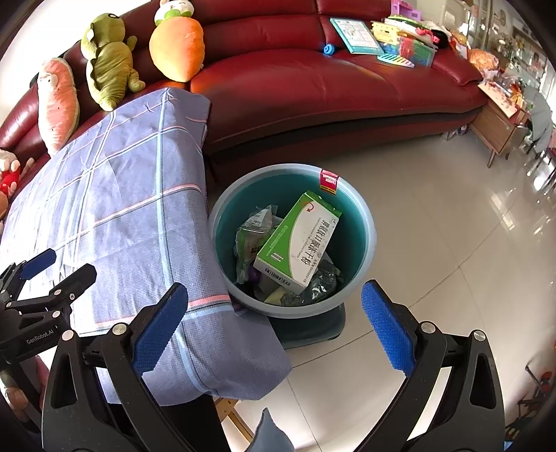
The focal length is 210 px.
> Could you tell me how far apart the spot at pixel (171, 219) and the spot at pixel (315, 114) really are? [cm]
Close to 52.4 cm.
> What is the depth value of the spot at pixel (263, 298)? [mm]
Roughly 336 mm from the viewpoint.
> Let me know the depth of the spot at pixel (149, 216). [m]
Its depth is about 0.233 m.
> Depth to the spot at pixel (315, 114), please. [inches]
Estimated at 22.3 in.
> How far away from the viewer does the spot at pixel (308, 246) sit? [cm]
It's roughly 28.2 cm from the lens.
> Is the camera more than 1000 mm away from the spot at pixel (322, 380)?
No
